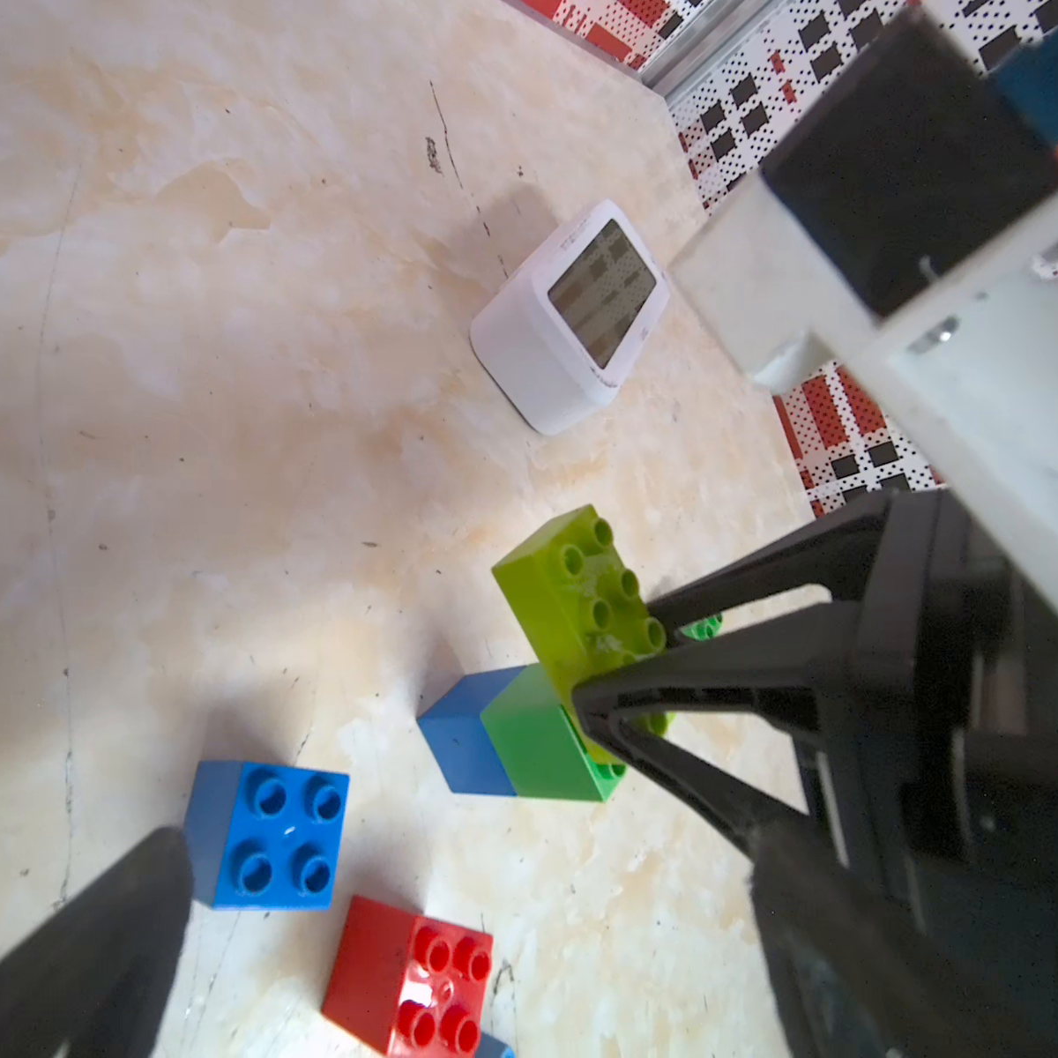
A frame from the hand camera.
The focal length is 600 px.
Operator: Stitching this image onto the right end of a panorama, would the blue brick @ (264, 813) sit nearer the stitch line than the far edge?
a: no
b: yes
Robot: b
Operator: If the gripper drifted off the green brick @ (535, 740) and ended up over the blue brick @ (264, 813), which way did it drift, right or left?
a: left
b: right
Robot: a
